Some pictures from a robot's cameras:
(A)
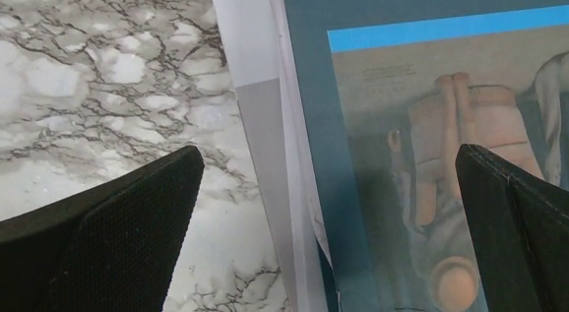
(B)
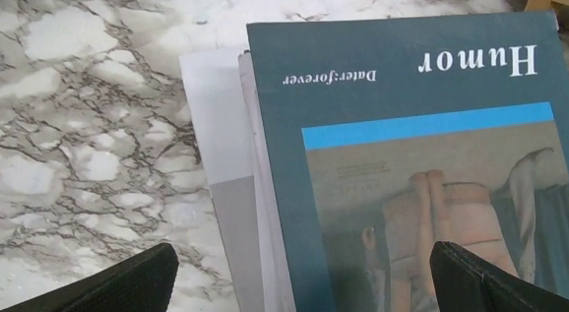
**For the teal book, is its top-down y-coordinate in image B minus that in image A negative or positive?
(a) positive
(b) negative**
a

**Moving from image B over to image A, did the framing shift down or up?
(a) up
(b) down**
b

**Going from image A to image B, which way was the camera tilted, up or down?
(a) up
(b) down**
a

